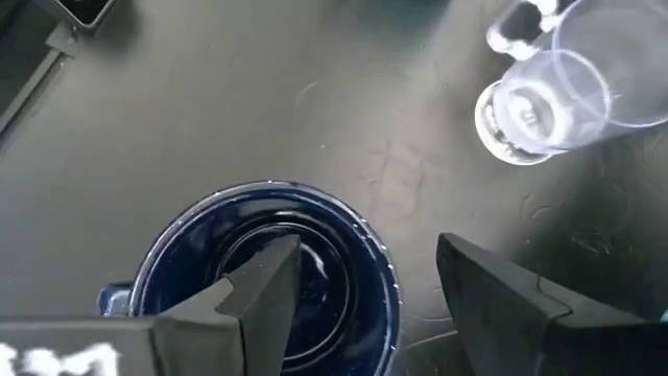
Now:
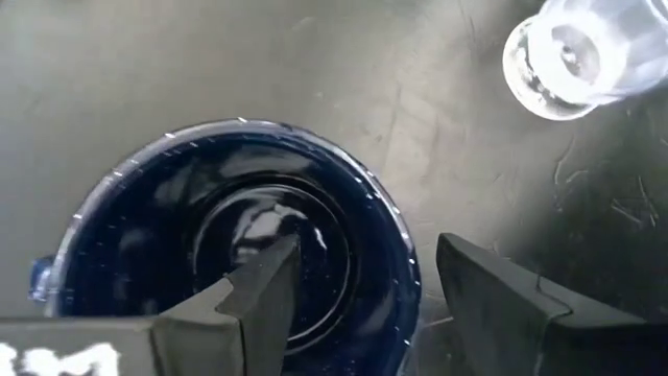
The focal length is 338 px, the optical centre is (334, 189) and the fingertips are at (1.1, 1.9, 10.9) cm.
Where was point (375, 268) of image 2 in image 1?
[369, 294]
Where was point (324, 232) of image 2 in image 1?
[325, 260]
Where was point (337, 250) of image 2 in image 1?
[337, 277]
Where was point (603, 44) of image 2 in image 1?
[555, 104]
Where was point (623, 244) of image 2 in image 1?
[583, 271]
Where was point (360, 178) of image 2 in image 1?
[355, 223]
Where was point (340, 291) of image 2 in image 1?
[341, 313]
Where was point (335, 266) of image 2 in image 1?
[335, 292]
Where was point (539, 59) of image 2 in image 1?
[502, 115]
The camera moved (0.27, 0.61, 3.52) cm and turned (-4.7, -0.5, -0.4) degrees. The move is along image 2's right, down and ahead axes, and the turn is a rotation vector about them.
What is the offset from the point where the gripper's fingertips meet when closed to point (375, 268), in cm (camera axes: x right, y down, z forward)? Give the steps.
Match in image 1: (369, 294)
Lens distortion: small
With the camera's turn undone = (369, 294) rotated by (4.7, 0.5, 0.4) degrees = (371, 265)
Disparity in x = 371 − 375 = -4 px, too small to triangulate
Depth ≈ 13.4 cm
Right of the camera = (x − centre x) × depth / focal length = (375 − 334) × 13.4 / 338 = 1.6 cm
Down from the camera = (y − centre y) × depth / focal length = (268 − 189) × 13.4 / 338 = 3.1 cm
Offset = (right, down, depth) − fingertips = (1.6, 3.1, 13.4) − (1.1, 1.9, 10.9) = (0.5, 1.2, 2.5) cm
Between the fingers? no
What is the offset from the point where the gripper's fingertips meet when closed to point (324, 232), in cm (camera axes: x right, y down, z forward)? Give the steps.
Match in image 1: (325, 260)
Lens distortion: small
With the camera's turn undone = (325, 260) rotated by (4.7, 0.5, 0.4) degrees = (328, 231)
Disparity in x = 328 − 324 = 4 px, too small to triangulate
Depth ≈ 16.5 cm
Right of the camera = (x − centre x) × depth / focal length = (324 − 334) × 16.5 / 338 = -0.5 cm
Down from the camera = (y − centre y) × depth / focal length = (232 − 189) × 16.5 / 338 = 2.1 cm
Offset = (right, down, depth) − fingertips = (-0.5, 2.1, 16.5) − (1.1, 1.9, 10.9) = (-1.6, 0.2, 5.6) cm
Between the fingers? no
